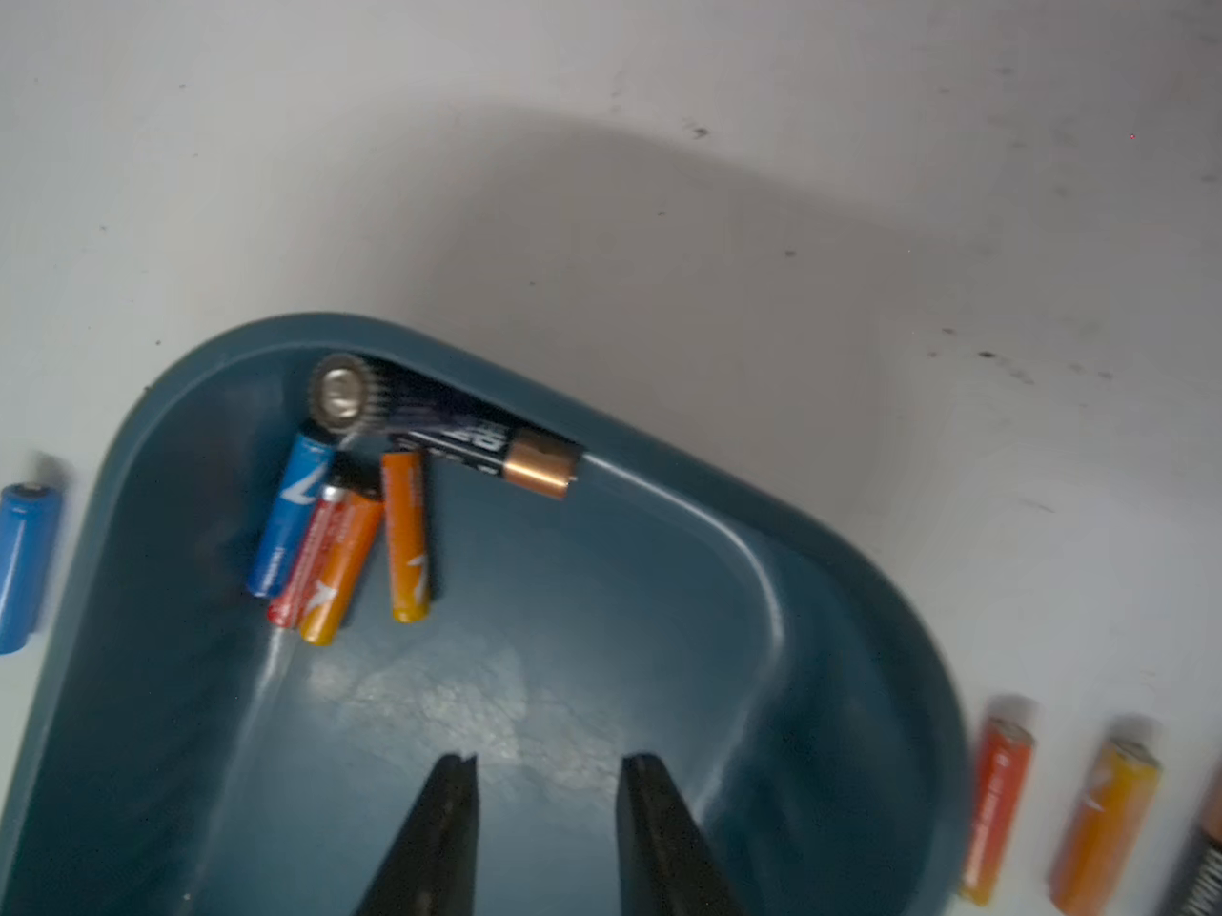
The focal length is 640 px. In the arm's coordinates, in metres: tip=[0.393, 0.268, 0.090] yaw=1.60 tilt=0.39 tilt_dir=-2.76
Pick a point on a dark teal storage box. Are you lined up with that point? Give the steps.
Dark teal storage box: pixel (654, 613)
Spot straight below the gripper: (574, 597)
Gap right in the image ~ 0.021 m
Gap up in the image ~ -0.003 m
Image right, in the arm's axes = (cos(yaw), sin(yaw)) = (cos(1.60), sin(1.60)) = (-0.029, 1.000)
Image up, in the arm's axes = (-sin(yaw), cos(yaw)) = (-1.000, -0.029)
Move = gap right * image right + gap up * image up = 0.021 * (-0.029, 1.000) + (-0.003) * (-1.000, -0.029) = (0.002, 0.021) m
Target = tip + move = (0.393, 0.268) + (0.002, 0.021) = (0.395, 0.289) m
Length of the move = sqrt(0.002**2 + 0.021**2) = 0.021 m
Lined up (within 0.02 m)? 0.021 >= 0.02, so no
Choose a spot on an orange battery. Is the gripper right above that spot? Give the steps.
Orange battery: pixel (1124, 776)
Spot straight below the gripper: (574, 597)
Gap right in the image ~ 0.132 m
Gap up in the image ~ -0.032 m
Image right, in the arm's axes = (cos(yaw), sin(yaw)) = (cos(1.60), sin(1.60)) = (-0.029, 1.000)
Image up, in the arm's axes = (-sin(yaw), cos(yaw)) = (-1.000, -0.029)
Move = gap right * image right + gap up * image up = 0.132 * (-0.029, 1.000) + (-0.032) * (-1.000, -0.029) = (0.028, 0.133) m
Target = tip + move = (0.393, 0.268) + (0.028, 0.133) = (0.421, 0.401) m
Length of the move = sqrt(0.028**2 + 0.133**2) = 0.136 m
Lined up (within 0.02 m)? 0.136 >= 0.02, so no
